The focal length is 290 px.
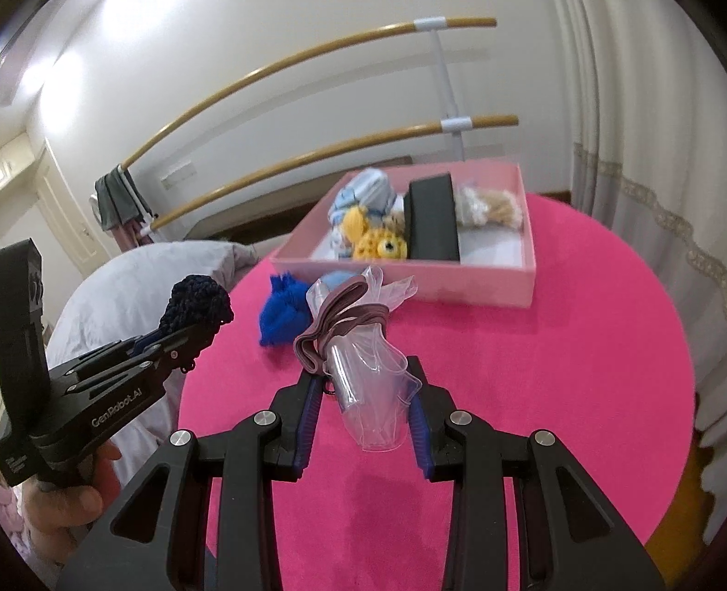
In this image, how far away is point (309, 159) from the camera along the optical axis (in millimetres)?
1113

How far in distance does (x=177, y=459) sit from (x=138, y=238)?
2.067 meters

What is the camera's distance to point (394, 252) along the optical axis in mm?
289

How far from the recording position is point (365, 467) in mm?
179

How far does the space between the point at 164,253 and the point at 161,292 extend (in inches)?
6.35

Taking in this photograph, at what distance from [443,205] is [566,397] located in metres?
0.214

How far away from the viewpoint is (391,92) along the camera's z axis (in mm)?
1120

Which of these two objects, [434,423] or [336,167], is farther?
[336,167]

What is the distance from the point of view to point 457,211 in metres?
0.303

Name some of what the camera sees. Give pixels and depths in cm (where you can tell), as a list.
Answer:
- pink box (456, 277): 23.5 cm
- clear plastic bag (373, 388)

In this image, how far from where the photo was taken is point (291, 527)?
0.504 ft

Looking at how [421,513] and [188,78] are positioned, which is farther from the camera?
[188,78]

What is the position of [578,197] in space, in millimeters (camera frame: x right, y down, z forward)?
(1192, -537, 1174)

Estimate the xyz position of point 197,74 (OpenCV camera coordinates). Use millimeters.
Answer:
(-883, -1188, 984)

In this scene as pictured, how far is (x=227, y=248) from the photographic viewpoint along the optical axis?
668mm

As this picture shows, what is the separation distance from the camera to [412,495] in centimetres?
15.5

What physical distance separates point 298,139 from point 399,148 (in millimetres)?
536

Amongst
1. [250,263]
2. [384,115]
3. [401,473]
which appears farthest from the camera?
[384,115]
